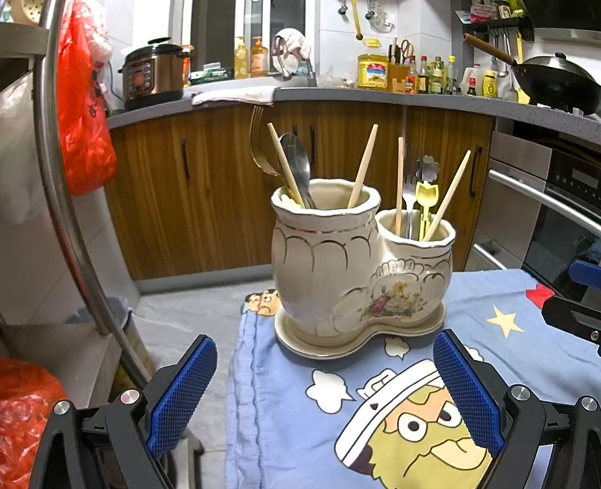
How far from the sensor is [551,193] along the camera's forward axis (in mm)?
415

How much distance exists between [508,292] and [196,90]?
5.095 ft

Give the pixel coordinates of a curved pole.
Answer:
(58, 175)

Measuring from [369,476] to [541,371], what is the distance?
0.22 m

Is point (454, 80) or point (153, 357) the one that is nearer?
point (153, 357)

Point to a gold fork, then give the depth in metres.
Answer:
(264, 164), 0.223 metres

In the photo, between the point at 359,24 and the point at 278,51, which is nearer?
the point at 278,51

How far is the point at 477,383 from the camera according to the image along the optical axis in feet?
0.22

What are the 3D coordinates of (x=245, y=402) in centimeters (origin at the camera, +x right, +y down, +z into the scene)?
(-4.9, 13.2, 20.9)

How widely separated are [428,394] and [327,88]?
959 mm

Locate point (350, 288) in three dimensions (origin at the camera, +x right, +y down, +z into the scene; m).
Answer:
(0.037, 0.033, 0.206)

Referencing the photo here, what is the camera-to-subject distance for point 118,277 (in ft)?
3.19

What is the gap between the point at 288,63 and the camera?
1.14 metres

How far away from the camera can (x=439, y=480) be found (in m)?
0.13

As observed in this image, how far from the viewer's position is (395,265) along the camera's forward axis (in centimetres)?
22.5

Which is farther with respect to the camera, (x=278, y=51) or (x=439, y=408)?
(x=278, y=51)

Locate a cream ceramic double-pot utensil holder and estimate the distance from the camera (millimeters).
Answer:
(353, 267), 201 millimeters

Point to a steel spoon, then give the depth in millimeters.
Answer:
(295,165), 224 millimeters

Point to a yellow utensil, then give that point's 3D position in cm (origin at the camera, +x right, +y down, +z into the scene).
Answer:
(426, 198), at (12.8, -4.8, 26.5)

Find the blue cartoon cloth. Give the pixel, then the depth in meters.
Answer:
[327,483], 0.145 meters

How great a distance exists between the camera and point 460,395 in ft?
0.25

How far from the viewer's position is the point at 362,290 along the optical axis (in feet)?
0.69

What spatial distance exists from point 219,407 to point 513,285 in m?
0.79
